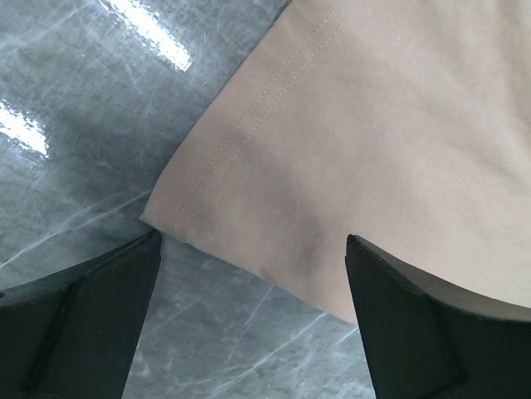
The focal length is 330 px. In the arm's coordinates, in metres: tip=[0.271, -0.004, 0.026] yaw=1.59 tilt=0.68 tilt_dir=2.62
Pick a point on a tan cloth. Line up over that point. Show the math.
Tan cloth: pixel (373, 120)
Spot straight below the gripper: (239, 226)
Gap right in the picture ≈ 0.074 m
Gap up in the picture ≈ 0.051 m
Picture right, in the arm's axes = (cos(yaw), sin(yaw)) = (cos(1.59), sin(1.59)) = (-0.019, 1.000)
Picture up, in the arm's axes = (-sin(yaw), cos(yaw)) = (-1.000, -0.019)
Move = gap right · picture right + gap up · picture up = 0.074 · (-0.019, 1.000) + 0.051 · (-1.000, -0.019) = (-0.052, 0.073) m
Goal = tip + move = (0.271, -0.004) + (-0.052, 0.073) = (0.219, 0.069) m
Length of the move = √((-0.052)² + 0.073²) = 0.090 m
Lined up already (within 0.02 m)? 0.090 ≥ 0.02, so no
